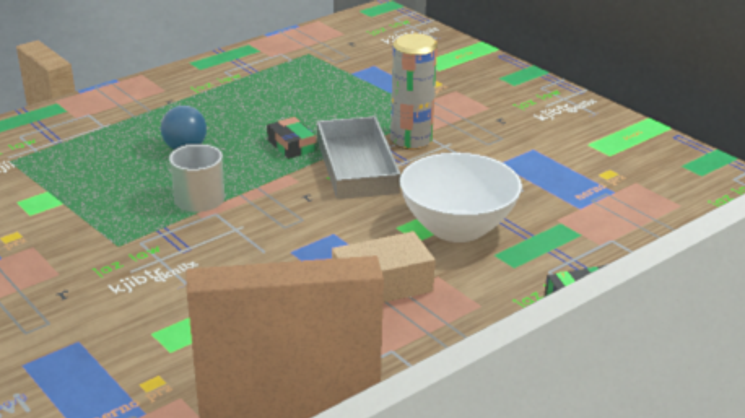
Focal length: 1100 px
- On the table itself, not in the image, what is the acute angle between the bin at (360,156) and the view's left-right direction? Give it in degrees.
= 79
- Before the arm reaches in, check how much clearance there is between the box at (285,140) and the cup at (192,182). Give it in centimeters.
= 10.6
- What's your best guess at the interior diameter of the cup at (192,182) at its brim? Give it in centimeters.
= 5.5
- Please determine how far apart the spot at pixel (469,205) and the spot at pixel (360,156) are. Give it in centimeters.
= 17.3
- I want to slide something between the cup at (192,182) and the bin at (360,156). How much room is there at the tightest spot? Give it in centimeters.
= 12.7
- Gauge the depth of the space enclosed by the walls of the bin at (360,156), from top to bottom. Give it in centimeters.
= 2.4
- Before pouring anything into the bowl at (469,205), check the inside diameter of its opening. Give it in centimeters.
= 12.6
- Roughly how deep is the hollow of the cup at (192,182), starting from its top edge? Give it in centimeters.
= 5.3
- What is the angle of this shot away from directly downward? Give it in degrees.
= 58
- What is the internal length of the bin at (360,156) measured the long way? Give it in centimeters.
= 14.2
